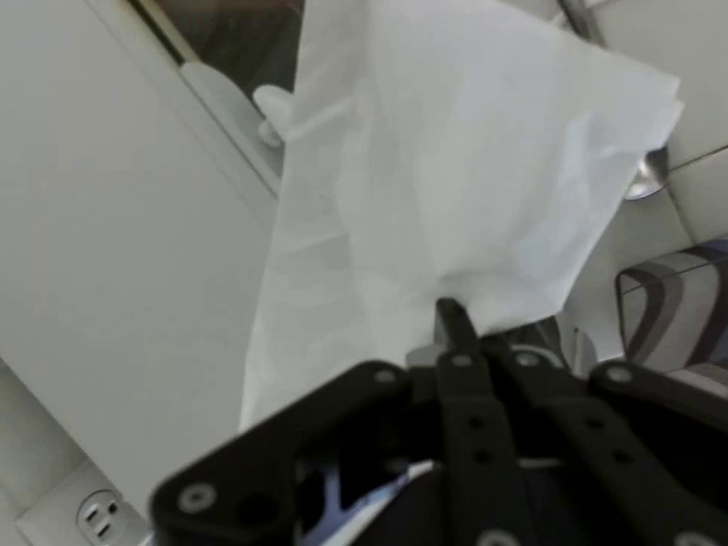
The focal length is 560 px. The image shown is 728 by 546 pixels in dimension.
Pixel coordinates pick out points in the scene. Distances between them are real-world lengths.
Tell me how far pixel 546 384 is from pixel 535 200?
0.179 ft

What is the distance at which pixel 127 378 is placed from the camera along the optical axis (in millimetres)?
290

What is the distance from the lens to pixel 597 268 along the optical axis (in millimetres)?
376

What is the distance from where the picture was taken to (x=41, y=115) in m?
0.23

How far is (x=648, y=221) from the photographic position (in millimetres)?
354

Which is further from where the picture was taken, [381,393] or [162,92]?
[162,92]

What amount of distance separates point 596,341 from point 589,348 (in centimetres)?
5.0

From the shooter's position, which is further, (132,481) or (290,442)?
(132,481)

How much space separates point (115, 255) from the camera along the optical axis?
25.3 centimetres

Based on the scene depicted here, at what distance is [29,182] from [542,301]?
22.8cm

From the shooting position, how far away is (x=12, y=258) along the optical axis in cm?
27.5

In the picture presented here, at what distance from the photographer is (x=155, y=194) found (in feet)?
0.75

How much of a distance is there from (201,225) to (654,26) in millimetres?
269

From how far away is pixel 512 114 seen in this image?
0.489 ft

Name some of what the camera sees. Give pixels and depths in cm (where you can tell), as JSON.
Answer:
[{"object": "oven", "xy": [104, 198], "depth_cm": 24.1}, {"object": "white napkin", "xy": [453, 167]}]

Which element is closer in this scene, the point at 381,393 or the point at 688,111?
the point at 381,393

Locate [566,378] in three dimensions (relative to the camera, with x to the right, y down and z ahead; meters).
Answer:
(0.044, 0.023, 0.121)

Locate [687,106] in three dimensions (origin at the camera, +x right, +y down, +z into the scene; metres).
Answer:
(0.186, -0.096, 0.321)
